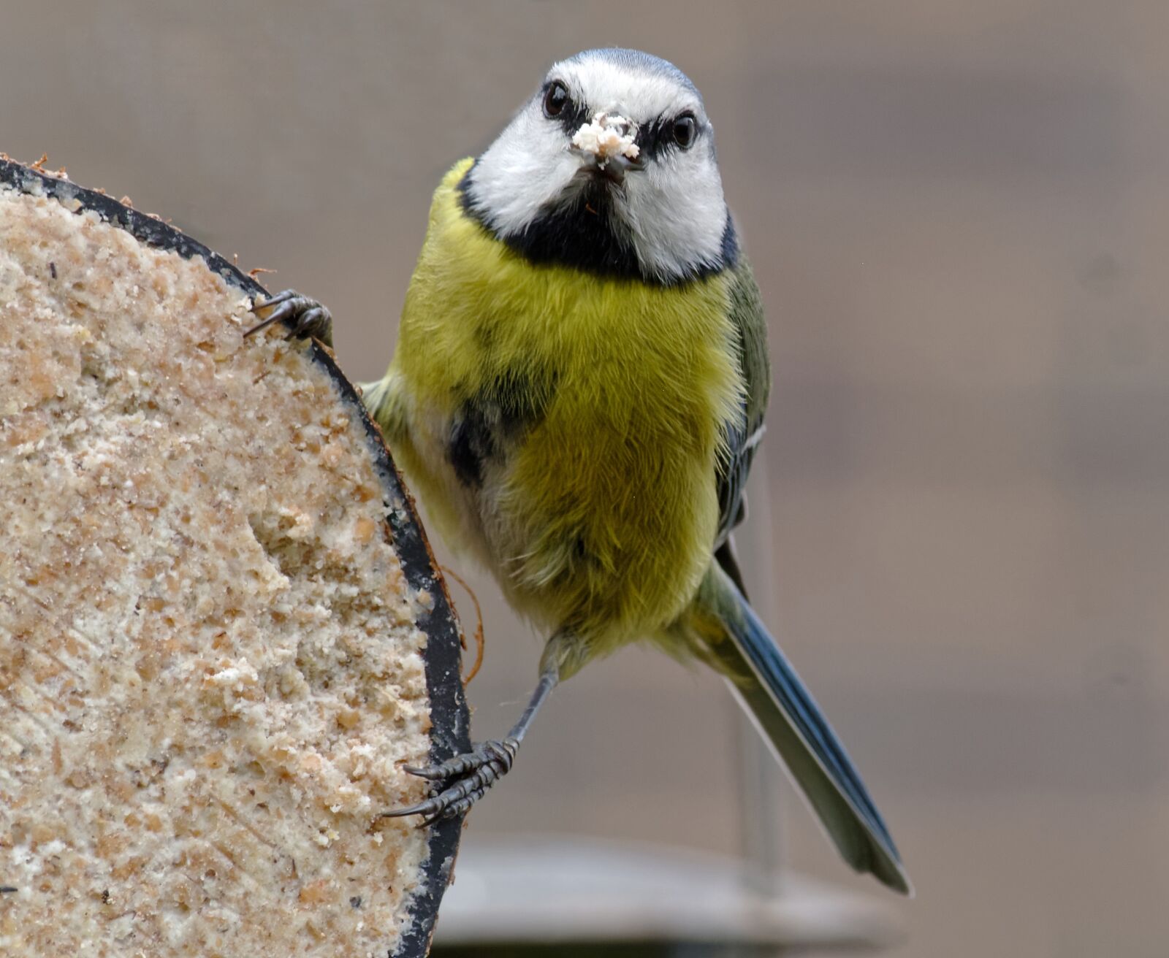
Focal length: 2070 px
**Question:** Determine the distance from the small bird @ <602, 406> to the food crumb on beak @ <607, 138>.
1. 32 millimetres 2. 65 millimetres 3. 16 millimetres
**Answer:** 1

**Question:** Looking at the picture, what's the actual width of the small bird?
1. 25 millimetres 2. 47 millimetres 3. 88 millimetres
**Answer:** 2

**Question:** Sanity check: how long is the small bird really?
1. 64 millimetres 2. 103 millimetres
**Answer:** 2

